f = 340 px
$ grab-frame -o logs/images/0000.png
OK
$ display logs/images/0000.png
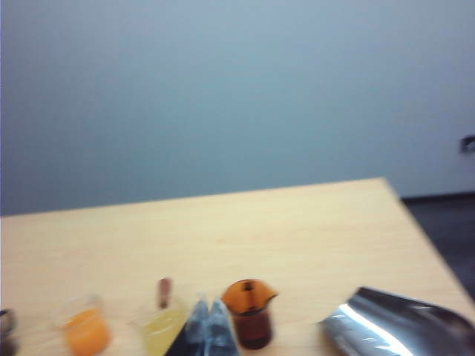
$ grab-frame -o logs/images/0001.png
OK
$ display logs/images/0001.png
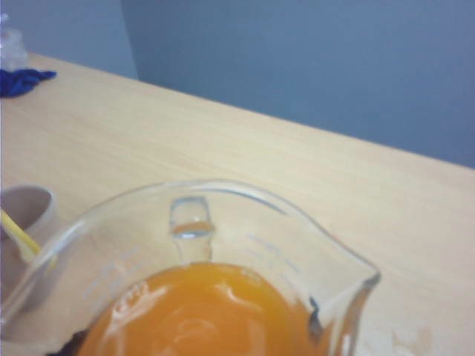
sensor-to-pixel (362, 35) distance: 1.32 meters.
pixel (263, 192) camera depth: 0.43 meters.
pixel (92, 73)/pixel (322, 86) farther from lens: Pixel (322, 86).
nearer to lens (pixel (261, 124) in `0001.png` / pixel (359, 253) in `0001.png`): Pixel (359, 253) in `0001.png`.
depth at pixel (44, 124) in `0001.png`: 0.60 meters.
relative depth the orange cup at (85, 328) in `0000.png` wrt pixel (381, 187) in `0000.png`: -0.30 meters.
